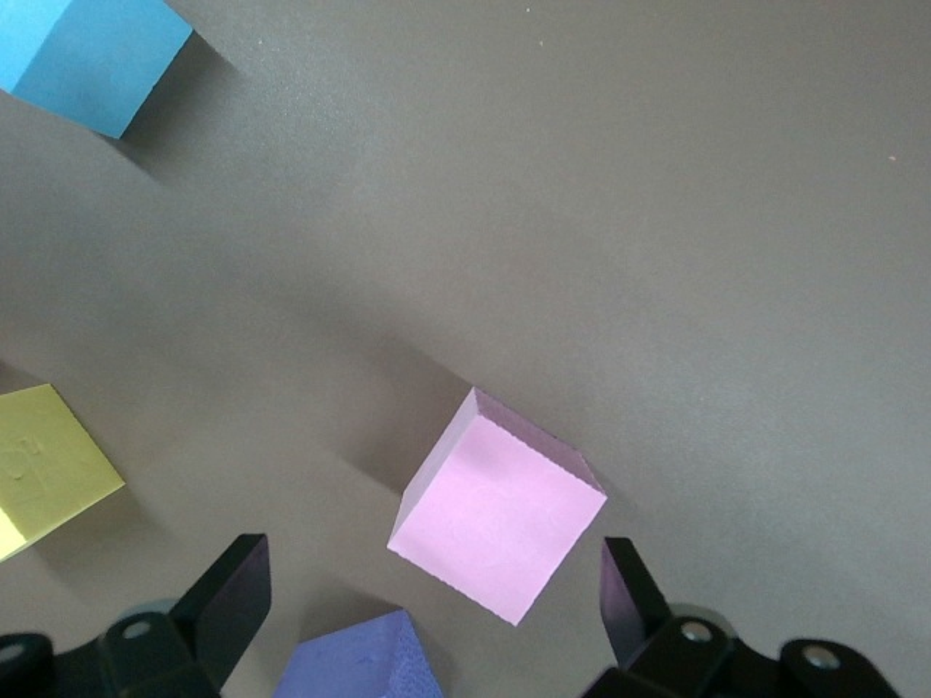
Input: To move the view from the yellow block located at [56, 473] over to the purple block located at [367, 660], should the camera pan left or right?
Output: right
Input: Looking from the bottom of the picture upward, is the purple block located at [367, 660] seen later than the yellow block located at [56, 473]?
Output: no
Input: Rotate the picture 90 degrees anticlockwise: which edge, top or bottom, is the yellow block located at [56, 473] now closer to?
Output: bottom
